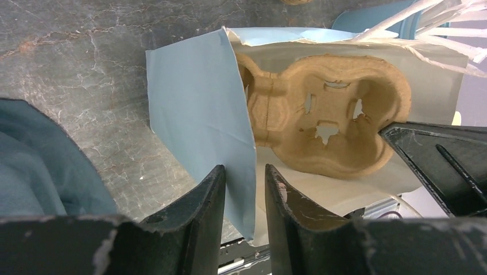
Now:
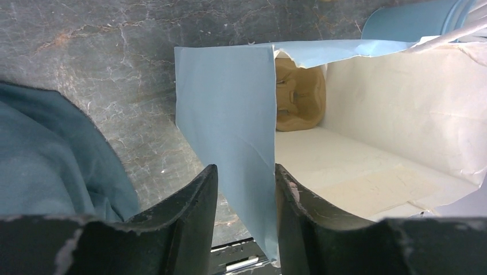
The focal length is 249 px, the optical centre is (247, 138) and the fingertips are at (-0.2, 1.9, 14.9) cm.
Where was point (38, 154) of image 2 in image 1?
[4, 165]
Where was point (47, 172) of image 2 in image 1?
[16, 183]
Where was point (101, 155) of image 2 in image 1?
[75, 164]
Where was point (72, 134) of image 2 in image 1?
[42, 143]
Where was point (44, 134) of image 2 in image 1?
[11, 145]
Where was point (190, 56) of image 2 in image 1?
[158, 56]
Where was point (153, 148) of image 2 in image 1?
[130, 154]
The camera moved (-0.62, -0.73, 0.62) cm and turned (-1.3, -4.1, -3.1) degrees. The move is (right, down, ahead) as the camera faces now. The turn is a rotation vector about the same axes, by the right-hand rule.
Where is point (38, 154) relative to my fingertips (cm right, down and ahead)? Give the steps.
Match in image 1: (4, 165)
Lens distortion: small
Corrected for the turn = (4, 165) rotated by (1.3, 4.1, 3.1) degrees = (36, 146)
Parallax in y = 146 - 154 = -8 px, too small to triangulate
Estimated depth ≈ 21.7 cm
Right of the camera ≈ -18.5 cm
Down from the camera ≈ 1.4 cm
From the fingertips = (right, down, depth) - fingertips = (-18.5, 1.4, 21.7) - (-0.2, 1.9, 14.9) = (-18.3, -0.5, 6.8) cm
Between the fingers? no
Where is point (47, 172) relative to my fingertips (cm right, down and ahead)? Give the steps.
Match in image 1: (16, 183)
Lens distortion: small
Corrected for the turn = (16, 183) rotated by (1.3, 4.1, 3.1) degrees = (46, 163)
Parallax in y = 163 - 172 = -9 px, too small to triangulate
Estimated depth ≈ 21.9 cm
Right of the camera ≈ -17.8 cm
Down from the camera ≈ 3.0 cm
From the fingertips = (right, down, depth) - fingertips = (-17.8, 3.0, 21.9) - (-0.2, 1.9, 14.9) = (-17.6, 1.1, 7.0) cm
Between the fingers? no
